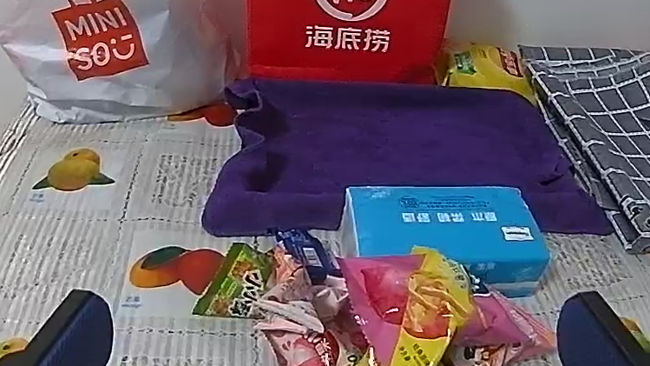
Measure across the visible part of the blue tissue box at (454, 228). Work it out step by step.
Physical size ≈ 16.6 cm
Edges: (345, 201), (547, 251)
Size in the image = √((547 − 345)² + (251 − 201)²) = 208 px
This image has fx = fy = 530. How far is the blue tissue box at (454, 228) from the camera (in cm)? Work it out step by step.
Distance from the camera = focal length × physical size ÷ size in the image = 530 × 16.6 ÷ 208 = 42.3 cm
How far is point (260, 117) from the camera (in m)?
0.542
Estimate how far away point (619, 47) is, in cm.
77.6
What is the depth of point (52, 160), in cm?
51.0
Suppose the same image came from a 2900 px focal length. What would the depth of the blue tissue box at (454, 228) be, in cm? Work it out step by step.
Distance from the camera = focal length × physical size ÷ size in the image = 2900 × 16.6 ÷ 208 = 231.4 cm
